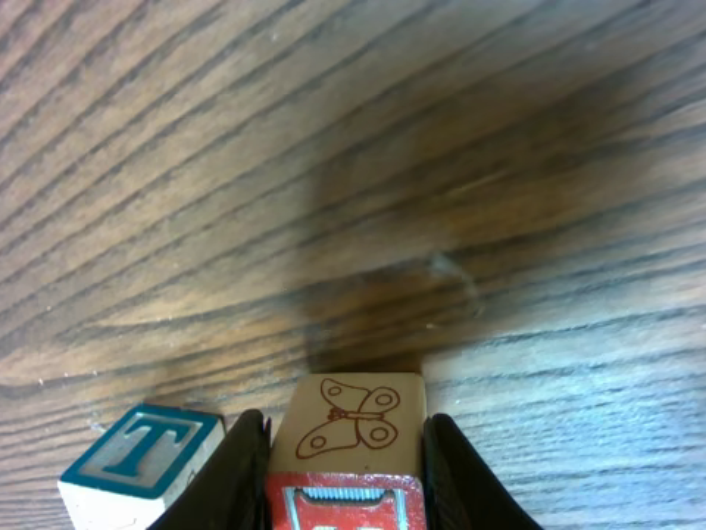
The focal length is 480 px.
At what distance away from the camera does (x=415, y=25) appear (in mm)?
86

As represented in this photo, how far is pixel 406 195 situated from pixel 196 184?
4.9 centimetres

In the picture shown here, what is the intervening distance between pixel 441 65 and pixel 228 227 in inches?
2.33

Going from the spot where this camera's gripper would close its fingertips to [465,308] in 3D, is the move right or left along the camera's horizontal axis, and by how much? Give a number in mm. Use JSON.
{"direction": "right", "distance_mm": 23}

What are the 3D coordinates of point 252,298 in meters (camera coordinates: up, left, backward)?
(-0.008, 0.025, -0.119)

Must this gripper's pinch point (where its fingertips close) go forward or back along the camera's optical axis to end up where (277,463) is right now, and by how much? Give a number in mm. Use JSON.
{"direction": "back", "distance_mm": 22}

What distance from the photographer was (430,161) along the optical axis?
3.71 inches

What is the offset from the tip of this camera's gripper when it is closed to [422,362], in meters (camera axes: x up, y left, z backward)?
(0.012, -0.014, -0.017)

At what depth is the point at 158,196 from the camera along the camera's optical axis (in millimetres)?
115

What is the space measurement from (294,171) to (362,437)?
0.184 ft

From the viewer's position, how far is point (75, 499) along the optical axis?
0.119 m

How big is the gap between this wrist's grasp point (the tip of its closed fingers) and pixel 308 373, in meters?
0.031

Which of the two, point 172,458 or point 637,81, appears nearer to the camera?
point 637,81

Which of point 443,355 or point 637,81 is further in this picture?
point 443,355

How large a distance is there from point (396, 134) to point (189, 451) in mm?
95

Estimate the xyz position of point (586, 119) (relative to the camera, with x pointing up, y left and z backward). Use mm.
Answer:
(26, -42, -84)

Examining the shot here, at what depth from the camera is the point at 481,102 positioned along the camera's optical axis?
0.088 m

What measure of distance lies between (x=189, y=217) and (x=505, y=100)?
0.075 metres

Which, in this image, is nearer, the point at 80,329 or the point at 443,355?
the point at 443,355

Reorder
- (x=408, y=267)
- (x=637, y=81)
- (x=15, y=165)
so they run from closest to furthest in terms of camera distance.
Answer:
(x=637, y=81), (x=408, y=267), (x=15, y=165)

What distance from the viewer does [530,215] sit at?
9.3cm

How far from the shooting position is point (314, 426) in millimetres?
94

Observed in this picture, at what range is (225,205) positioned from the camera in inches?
4.37

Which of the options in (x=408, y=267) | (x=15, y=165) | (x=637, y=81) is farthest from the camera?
(x=15, y=165)

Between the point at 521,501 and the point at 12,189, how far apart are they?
0.508 feet

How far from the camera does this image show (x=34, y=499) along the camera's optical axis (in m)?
0.181

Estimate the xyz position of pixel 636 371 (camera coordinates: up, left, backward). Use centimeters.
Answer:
(-2.2, -5.9, -9.8)
